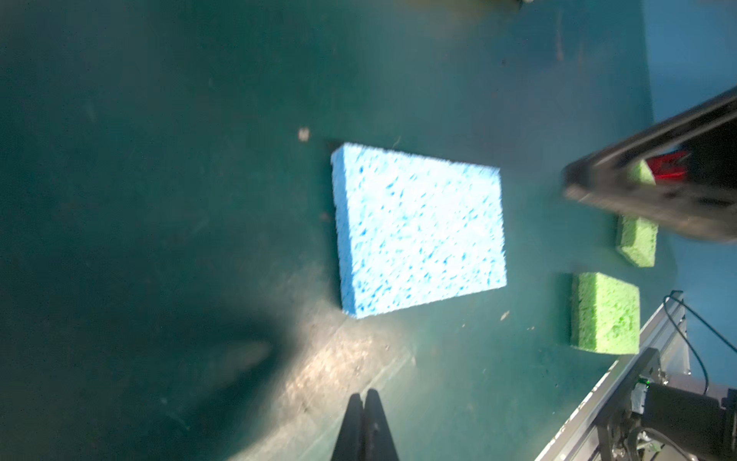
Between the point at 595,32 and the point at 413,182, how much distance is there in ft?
1.223

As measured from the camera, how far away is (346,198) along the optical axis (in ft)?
0.389

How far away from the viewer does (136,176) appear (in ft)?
0.311

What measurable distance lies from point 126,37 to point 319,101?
0.242ft

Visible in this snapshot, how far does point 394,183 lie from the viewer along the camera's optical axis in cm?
12.9

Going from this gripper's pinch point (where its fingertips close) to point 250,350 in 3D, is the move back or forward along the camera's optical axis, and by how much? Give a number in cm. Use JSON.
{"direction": "forward", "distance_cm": 1.8}

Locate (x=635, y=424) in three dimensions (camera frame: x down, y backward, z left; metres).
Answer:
(0.178, -0.294, -0.313)

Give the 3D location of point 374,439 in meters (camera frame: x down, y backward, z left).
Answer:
(0.047, -0.071, -0.003)

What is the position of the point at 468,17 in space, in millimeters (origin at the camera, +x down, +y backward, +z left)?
(-165, -191, -78)

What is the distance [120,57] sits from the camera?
94 mm

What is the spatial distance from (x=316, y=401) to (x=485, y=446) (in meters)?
0.143

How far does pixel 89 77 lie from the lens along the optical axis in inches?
3.53

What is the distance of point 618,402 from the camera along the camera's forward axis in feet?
0.972

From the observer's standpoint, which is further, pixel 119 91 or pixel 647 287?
pixel 647 287

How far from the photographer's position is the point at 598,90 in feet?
1.014

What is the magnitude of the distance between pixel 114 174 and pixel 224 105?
47mm

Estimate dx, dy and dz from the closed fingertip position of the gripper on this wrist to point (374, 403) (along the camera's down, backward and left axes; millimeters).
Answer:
(-5, 7, -5)

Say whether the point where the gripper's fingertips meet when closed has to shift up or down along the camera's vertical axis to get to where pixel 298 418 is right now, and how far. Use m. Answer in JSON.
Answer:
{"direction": "down", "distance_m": 0.020}

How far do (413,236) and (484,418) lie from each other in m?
0.145

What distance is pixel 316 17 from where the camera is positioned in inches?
5.18

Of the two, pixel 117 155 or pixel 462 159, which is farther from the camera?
pixel 462 159

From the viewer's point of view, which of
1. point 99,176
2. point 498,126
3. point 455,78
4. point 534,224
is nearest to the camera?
point 99,176

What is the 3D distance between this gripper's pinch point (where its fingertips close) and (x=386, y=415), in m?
0.063

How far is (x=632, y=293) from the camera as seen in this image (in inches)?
11.37

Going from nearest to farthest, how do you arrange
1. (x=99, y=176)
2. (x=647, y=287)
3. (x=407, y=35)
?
(x=99, y=176) → (x=407, y=35) → (x=647, y=287)

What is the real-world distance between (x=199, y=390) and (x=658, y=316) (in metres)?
0.621

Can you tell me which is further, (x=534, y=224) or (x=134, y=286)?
(x=534, y=224)
